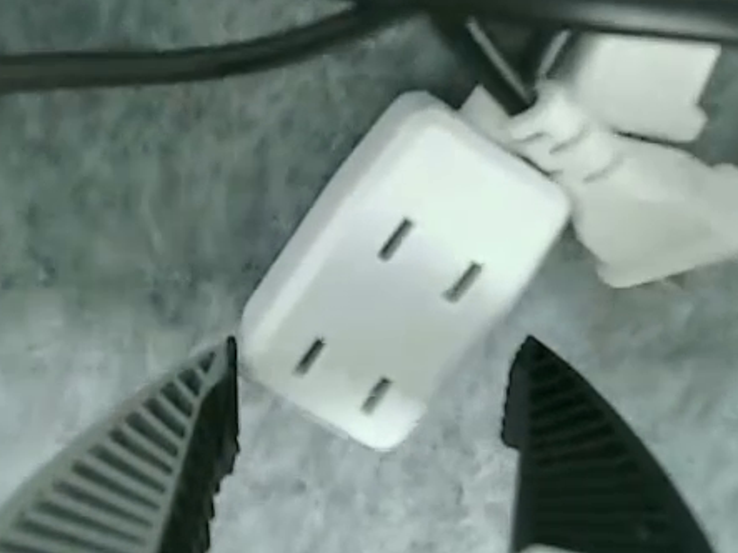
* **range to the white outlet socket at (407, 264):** 4.4 in
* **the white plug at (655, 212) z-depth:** 4.7 in
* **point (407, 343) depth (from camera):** 4.7 in
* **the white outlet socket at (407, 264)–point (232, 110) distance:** 1.4 in
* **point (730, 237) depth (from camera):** 4.8 in
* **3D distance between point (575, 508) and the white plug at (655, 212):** 1.9 in
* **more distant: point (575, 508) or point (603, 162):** point (603, 162)
